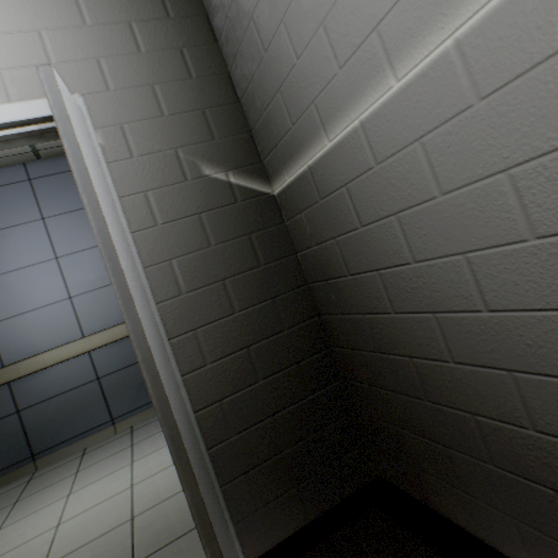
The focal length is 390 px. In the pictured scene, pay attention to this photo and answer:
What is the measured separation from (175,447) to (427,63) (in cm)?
136

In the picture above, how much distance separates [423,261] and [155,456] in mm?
3062

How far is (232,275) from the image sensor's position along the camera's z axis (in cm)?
187

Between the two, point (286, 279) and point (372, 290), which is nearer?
point (372, 290)

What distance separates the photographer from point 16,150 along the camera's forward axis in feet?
13.4

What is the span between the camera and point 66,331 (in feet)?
14.7

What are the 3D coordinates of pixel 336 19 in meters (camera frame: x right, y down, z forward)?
(0.18, -0.81, 1.15)

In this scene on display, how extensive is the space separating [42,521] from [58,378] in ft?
5.72

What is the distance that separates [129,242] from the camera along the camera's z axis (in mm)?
1694

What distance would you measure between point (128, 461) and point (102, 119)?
2.97m

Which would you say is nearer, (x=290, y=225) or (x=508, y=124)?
(x=508, y=124)

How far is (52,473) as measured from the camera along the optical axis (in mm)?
3976

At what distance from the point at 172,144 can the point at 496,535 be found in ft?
6.50

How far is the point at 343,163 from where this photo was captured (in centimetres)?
139

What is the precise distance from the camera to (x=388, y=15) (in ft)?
3.24

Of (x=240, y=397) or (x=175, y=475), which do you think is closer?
(x=240, y=397)

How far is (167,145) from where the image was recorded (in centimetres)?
181

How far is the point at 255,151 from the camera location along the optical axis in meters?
1.97

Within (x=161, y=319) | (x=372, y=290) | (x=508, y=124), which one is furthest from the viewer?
(x=161, y=319)

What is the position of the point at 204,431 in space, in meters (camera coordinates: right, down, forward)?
(-0.33, 0.65, 1.76)

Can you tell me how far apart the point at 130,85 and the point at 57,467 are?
3.97 meters

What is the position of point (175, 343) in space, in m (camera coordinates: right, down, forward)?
(-0.46, 0.28, 1.75)

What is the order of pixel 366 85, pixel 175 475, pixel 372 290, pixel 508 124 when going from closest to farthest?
pixel 508 124 → pixel 366 85 → pixel 372 290 → pixel 175 475
